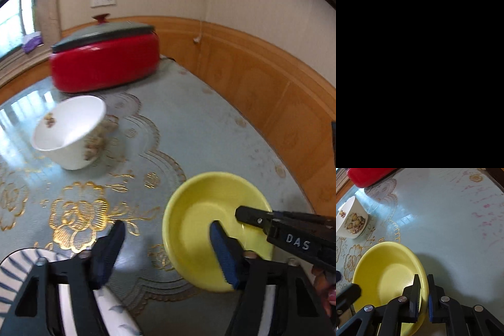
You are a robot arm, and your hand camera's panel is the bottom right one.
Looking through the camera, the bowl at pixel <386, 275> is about 6 inches away.
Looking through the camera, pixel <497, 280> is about 4 inches away.
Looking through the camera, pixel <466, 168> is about 7 inches away.
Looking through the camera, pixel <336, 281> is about 5 inches away.
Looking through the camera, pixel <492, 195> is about 5 inches away.
